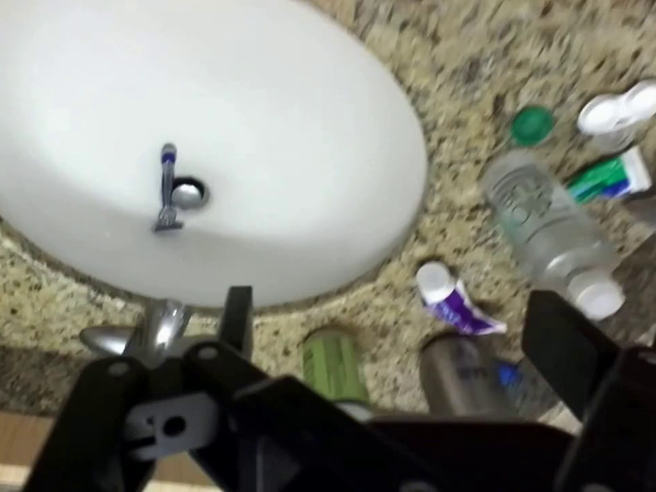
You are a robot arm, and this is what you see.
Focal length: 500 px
[INFO] razor (x, y): (168, 184)
[INFO] camera-to-spot at (26, 24) distance: 33.5 centimeters
[INFO] estimated 3D distance, the spot at (121, 89) to the spot at (180, 232): 14.5 centimeters
[INFO] distance the tap seen at (164, 327) to the spot at (70, 469): 38.0 centimeters
